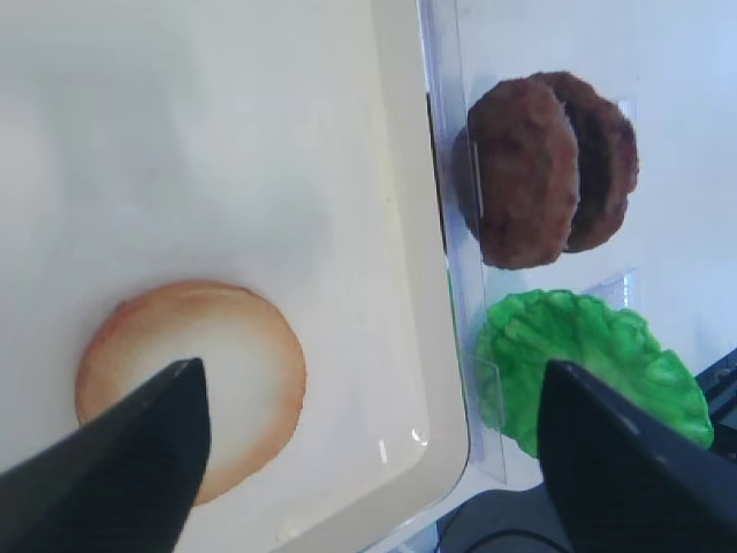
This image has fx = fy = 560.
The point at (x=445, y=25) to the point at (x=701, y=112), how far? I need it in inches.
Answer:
10.4 in
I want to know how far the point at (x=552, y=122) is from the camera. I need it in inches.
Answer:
9.6 in
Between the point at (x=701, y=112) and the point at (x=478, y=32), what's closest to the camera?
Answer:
the point at (x=478, y=32)
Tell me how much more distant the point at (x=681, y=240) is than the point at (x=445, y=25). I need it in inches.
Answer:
6.4 in
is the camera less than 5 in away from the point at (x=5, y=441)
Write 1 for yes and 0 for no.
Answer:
0
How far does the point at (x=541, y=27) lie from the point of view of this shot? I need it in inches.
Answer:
13.1 in
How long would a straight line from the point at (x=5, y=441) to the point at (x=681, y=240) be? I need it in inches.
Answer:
18.2 in
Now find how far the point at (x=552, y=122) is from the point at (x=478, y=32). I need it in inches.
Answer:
3.6 in
